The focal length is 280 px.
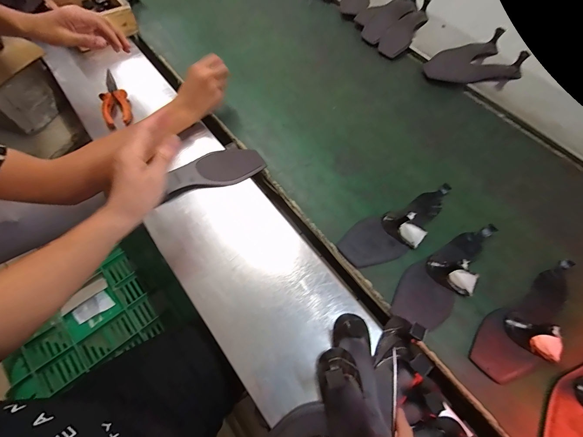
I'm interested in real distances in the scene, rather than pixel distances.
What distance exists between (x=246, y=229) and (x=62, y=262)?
0.814 feet

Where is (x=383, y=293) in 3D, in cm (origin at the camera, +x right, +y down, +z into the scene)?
(14.9, 12.2, 45.7)

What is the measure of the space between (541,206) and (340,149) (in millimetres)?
408

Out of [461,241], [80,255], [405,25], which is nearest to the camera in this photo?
[80,255]

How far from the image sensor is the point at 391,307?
44.7 cm

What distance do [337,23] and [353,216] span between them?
2.113 feet

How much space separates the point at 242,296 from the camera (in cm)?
43.2

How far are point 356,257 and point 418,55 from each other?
62.1 cm

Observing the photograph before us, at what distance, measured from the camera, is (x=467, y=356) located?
0.418 m

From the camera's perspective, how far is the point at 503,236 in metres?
0.508

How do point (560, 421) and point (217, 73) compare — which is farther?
point (217, 73)

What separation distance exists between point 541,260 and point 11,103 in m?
1.116

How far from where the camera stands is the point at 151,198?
1.174 feet

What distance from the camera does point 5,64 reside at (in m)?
0.604

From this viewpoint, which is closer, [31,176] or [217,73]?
[31,176]

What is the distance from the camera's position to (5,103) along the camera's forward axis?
61.7 cm

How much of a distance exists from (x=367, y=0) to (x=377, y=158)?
60.5cm

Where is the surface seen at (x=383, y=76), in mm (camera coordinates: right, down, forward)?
(233, -361, 716)

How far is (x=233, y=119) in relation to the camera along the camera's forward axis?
62.5 centimetres

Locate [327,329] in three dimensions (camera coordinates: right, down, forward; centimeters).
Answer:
(5.3, 16.2, 41.0)

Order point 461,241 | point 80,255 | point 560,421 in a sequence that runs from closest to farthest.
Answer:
1. point 80,255
2. point 560,421
3. point 461,241

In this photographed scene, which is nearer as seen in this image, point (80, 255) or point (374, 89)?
point (80, 255)

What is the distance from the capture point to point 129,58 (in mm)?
704
